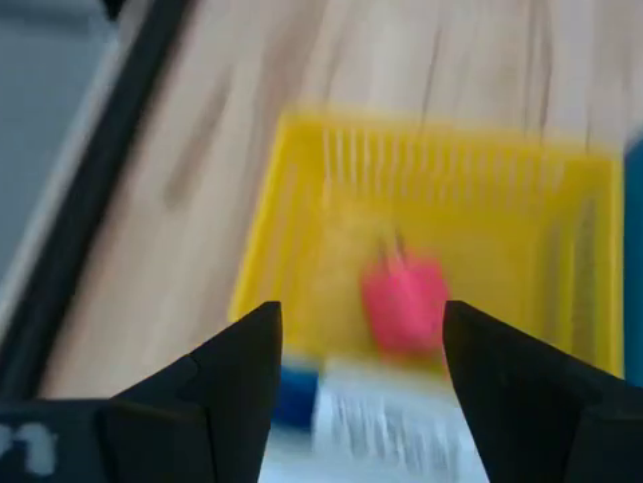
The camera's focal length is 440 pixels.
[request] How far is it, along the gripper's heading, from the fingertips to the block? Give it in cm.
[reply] The block: 9.3 centimetres.
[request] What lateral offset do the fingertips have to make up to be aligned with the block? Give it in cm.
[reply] About 2.7 centimetres right.
